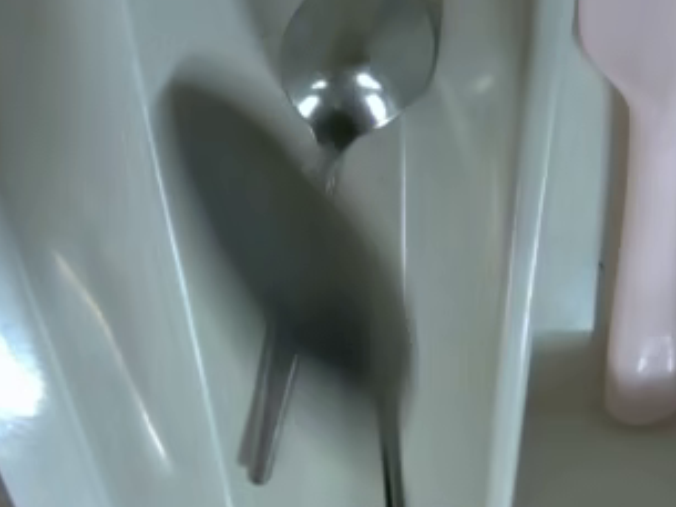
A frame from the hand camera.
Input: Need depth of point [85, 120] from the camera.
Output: 6 inches or so.
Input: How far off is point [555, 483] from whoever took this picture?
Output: I'd estimate 7 inches.
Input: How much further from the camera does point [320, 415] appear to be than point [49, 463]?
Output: Something like 2 inches.
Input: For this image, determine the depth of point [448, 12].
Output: Looks like 5 inches.
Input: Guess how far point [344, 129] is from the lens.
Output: Looks like 6 inches.
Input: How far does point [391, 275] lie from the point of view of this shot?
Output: Maybe 7 inches.
